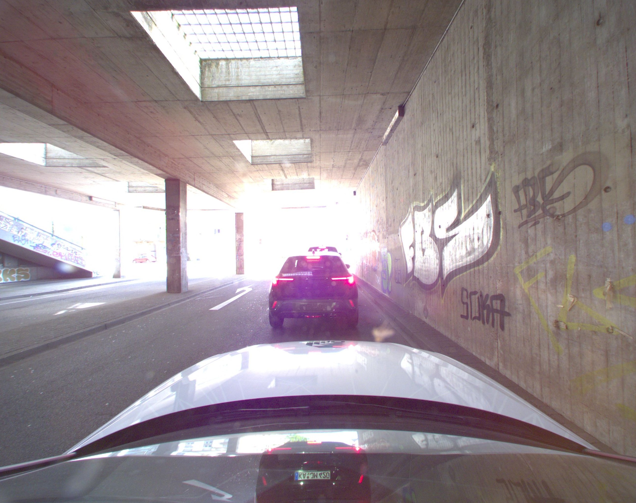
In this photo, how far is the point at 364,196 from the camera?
10966mm

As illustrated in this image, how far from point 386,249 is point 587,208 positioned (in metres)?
5.63

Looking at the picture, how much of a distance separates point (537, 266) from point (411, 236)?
3.13 metres

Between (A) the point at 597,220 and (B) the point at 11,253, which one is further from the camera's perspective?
(B) the point at 11,253

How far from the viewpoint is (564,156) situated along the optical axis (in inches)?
78.3

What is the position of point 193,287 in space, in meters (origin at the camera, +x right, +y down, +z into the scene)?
(-5.36, 1.53, 9.92)

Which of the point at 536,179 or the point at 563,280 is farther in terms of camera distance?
the point at 536,179

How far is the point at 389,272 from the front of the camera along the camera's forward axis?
7217 mm

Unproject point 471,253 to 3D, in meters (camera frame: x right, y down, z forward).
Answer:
(2.03, 0.04, 3.25)

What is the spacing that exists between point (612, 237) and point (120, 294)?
41.3ft

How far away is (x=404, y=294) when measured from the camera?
593 centimetres

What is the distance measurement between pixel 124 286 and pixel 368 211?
12705 mm

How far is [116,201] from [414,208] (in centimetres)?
1814

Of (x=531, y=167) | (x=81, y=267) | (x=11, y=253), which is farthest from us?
(x=81, y=267)

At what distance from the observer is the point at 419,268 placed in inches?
195

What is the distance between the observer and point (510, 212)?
258cm

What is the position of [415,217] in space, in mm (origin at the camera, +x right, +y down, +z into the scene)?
(2001, -691, 5105)

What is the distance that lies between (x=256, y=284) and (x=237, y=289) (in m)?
1.62

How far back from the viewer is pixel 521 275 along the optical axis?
2454 mm

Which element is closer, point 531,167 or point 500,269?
point 531,167

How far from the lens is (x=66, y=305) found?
738cm

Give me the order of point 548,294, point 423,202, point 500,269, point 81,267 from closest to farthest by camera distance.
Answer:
point 548,294 → point 500,269 → point 423,202 → point 81,267

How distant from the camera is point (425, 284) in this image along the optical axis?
467 centimetres
